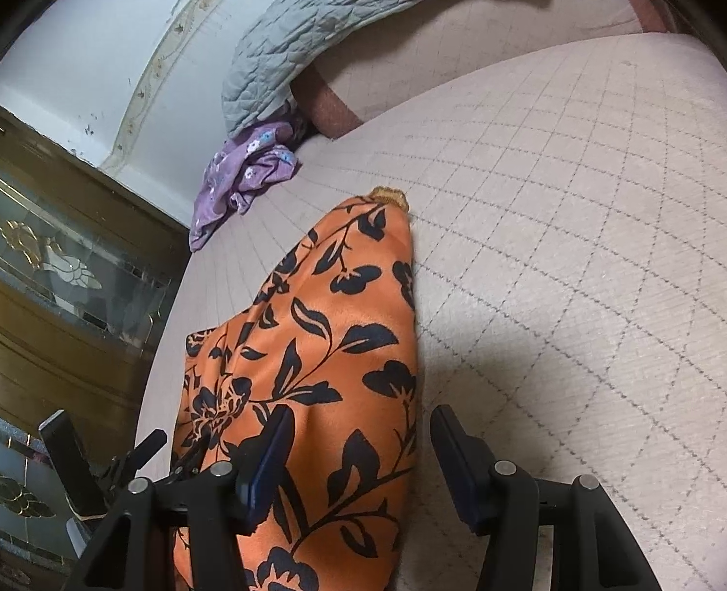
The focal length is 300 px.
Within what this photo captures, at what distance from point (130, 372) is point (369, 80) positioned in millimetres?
1150

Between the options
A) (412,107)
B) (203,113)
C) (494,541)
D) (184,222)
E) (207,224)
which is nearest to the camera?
(494,541)

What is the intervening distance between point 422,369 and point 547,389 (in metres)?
0.073

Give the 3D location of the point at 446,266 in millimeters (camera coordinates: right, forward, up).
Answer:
(56, 196, 20)

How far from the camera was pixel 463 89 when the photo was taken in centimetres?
33.3

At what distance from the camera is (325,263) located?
192mm

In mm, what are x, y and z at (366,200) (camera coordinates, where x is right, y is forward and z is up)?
(2, 203, 67)

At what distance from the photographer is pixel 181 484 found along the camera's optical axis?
0.205ft

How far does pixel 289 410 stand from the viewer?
0.103 meters

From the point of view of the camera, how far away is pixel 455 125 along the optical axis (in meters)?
0.287

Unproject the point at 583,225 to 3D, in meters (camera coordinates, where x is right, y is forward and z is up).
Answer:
(0.134, 0.144, 0.047)

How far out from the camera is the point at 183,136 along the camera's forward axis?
2.771 feet

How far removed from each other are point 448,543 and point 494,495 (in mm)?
73

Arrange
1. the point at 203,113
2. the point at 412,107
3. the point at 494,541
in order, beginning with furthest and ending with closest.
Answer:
the point at 203,113 > the point at 412,107 > the point at 494,541

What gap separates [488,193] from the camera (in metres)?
0.206

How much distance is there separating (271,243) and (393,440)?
350 millimetres

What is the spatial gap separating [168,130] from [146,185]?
304mm

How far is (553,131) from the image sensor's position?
19.4 cm

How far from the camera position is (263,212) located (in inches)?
20.26

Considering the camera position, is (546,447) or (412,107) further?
(412,107)

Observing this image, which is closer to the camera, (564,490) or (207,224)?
(564,490)

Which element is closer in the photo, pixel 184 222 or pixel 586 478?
pixel 586 478

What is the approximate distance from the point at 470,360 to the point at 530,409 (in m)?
0.044
